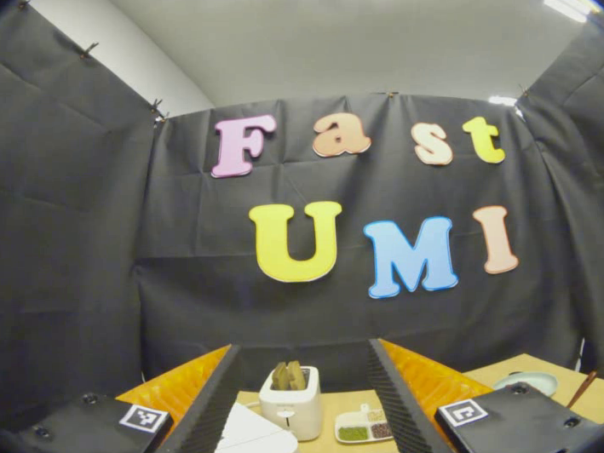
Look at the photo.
the surface at column 409, row 43 to the small divided tray located at column 364, row 427 straight line (millimetres):
2767
extra depth of the surface at column 257, row 346 over the small divided tray located at column 364, row 427 (millimetres):
385
depth to the toaster located at column 290, row 411 (millimetres):
476
further back: the surface at column 171, row 146 or the surface at column 409, row 43:
surface at column 409, row 43
the surface at column 191, row 295 depth (millimetres):
958
sensor-to-surface at column 162, row 391 distance (millimetres):
85
the surface at column 188, row 260 depth from viewpoint (millimetres):
999
